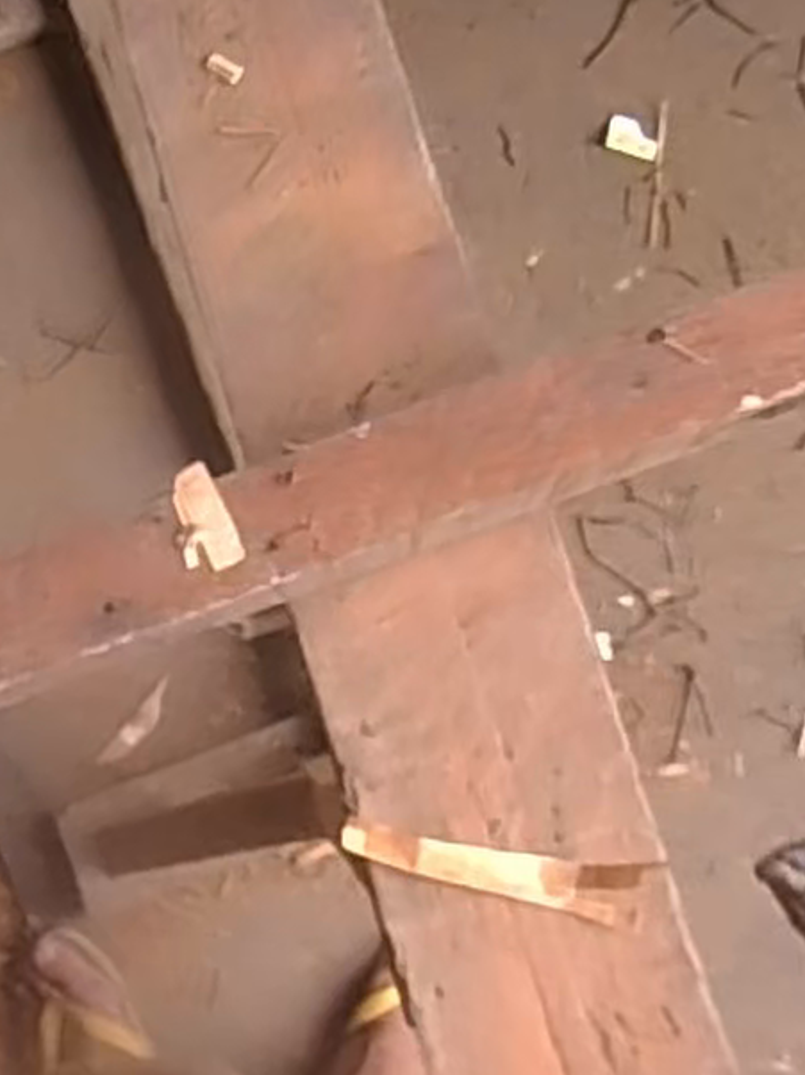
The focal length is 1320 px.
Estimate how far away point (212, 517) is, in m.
0.464
